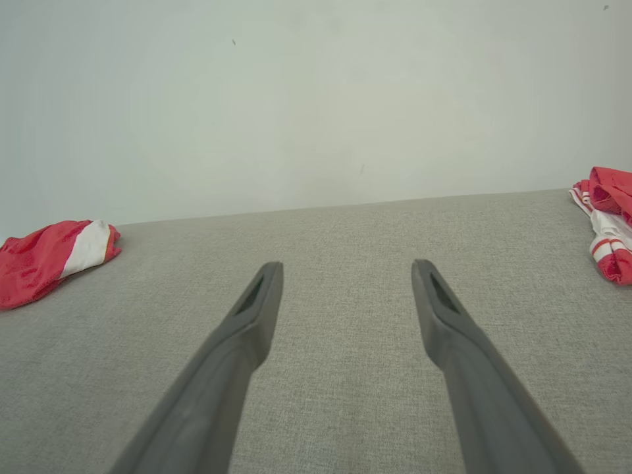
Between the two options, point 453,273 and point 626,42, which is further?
point 626,42

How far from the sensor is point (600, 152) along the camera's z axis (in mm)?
480

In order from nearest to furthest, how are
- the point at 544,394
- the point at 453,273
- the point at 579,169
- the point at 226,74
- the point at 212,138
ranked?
the point at 544,394, the point at 453,273, the point at 579,169, the point at 226,74, the point at 212,138

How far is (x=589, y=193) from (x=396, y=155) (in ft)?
1.078

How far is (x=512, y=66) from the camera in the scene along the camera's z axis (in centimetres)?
47.6

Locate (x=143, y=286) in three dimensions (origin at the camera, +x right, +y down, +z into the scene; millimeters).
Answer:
(-184, 53, 366)

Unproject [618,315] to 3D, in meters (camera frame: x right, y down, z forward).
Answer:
(0.205, 0.052, 0.187)

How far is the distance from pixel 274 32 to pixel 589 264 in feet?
1.856

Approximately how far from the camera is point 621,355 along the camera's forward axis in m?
0.165

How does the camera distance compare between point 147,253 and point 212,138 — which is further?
point 212,138

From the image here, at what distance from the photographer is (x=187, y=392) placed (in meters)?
0.066

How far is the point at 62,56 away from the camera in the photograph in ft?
2.324

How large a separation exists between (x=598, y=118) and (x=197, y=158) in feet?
2.413

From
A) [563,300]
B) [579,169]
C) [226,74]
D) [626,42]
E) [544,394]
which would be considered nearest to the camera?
[544,394]

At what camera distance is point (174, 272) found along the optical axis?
1.239ft

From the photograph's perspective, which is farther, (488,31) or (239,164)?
(239,164)

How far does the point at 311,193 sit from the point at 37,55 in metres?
0.624

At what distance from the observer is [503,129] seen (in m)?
0.515

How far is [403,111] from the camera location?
55.5 cm

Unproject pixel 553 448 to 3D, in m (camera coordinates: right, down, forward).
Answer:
(0.040, 0.036, 0.047)

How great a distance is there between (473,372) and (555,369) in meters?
0.158

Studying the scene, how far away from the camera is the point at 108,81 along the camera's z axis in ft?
2.305
